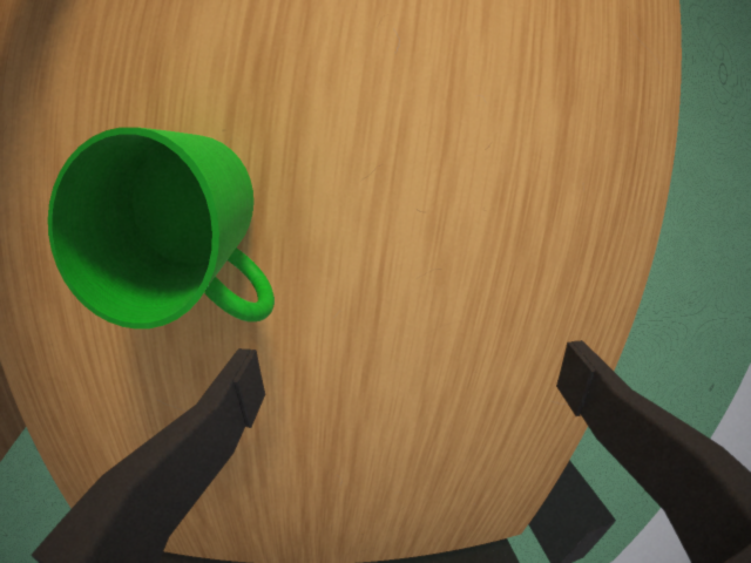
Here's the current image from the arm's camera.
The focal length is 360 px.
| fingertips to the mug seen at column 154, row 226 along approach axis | 0.12 metres |
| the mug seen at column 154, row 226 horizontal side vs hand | left |
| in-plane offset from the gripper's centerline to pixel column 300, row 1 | 0.06 metres left, 0.17 metres up |
